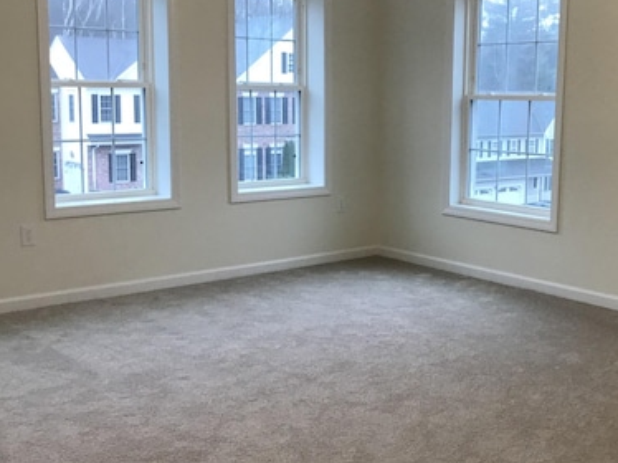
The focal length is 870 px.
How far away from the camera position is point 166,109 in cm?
567

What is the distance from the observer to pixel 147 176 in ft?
19.1

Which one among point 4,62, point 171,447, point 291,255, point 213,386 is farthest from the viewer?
point 291,255

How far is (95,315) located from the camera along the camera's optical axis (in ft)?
16.8

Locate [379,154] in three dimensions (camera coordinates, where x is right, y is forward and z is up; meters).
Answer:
(0.54, 6.72, 0.59)

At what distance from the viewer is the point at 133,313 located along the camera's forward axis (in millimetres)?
5157

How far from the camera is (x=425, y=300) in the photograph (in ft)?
17.6

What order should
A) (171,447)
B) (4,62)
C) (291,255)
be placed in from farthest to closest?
(291,255) → (4,62) → (171,447)

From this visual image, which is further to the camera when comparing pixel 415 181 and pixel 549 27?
pixel 415 181

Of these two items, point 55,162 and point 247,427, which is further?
point 55,162

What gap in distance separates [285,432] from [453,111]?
3.34 meters

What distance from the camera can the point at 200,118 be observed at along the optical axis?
5.80 metres

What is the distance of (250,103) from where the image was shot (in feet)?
20.5

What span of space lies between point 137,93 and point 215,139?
571 mm

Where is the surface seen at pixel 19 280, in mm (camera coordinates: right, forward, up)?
(-1669, 5248, -282)

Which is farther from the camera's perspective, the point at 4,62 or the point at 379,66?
the point at 379,66

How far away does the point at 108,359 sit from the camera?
4.30 m

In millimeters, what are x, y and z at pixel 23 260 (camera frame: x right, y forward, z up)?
(-1643, 5254, -168)

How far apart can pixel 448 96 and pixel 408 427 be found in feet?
10.6

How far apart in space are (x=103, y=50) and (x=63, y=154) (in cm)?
69

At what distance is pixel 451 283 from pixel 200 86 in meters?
2.10

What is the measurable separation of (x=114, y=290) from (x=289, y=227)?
1369 mm

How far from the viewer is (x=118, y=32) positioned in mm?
5611
